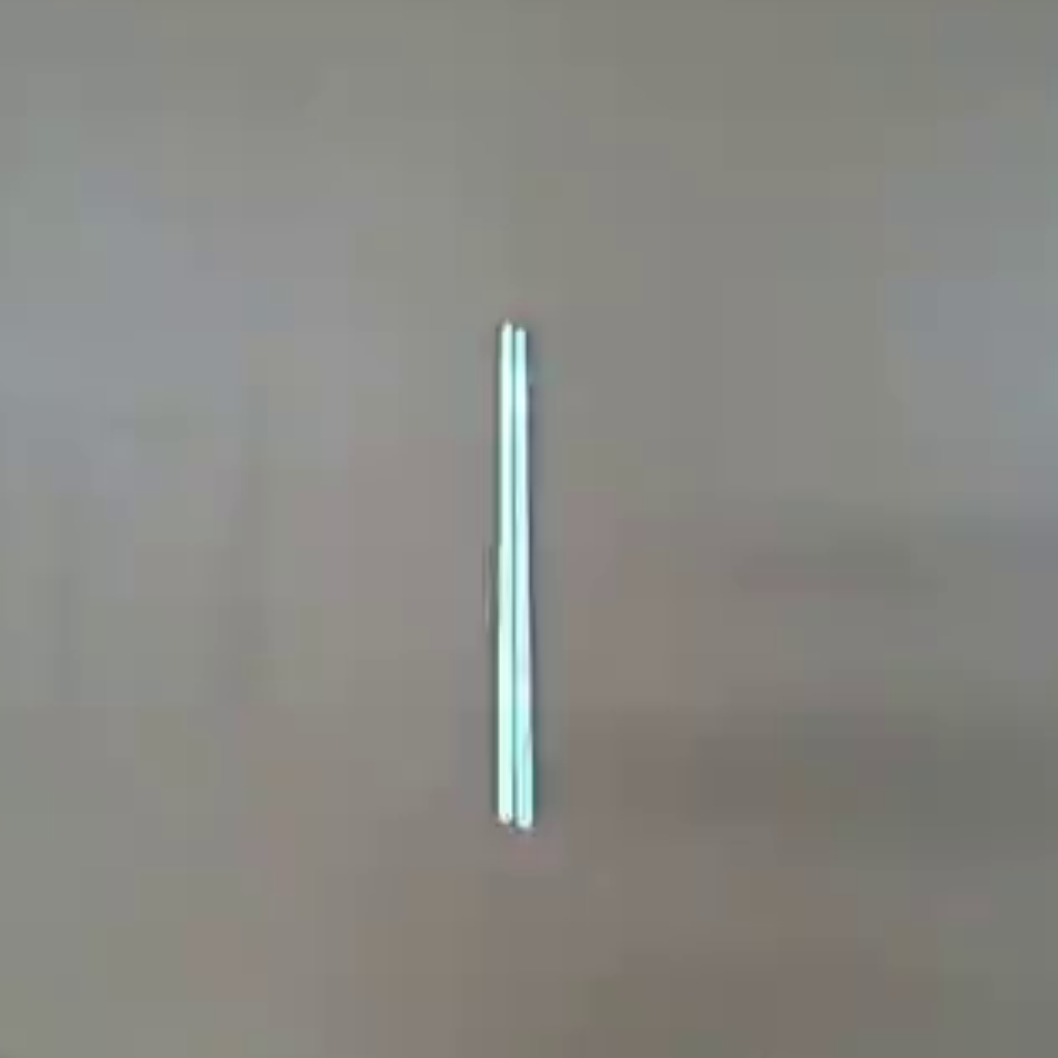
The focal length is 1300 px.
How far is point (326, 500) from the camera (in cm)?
59.1
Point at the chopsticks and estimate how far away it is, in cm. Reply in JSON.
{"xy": [510, 570], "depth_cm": 59.5}
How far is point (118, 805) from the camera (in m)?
0.62
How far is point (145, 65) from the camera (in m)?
0.56
